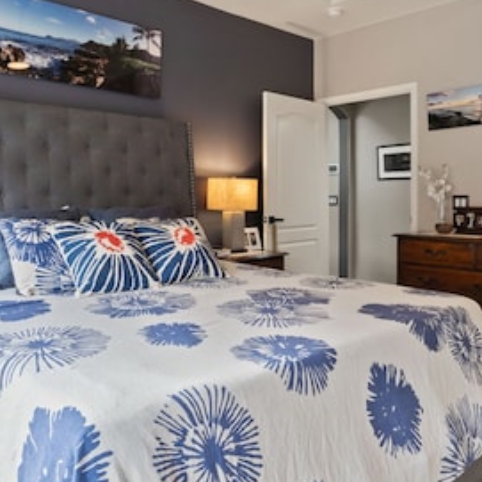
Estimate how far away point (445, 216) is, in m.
4.24
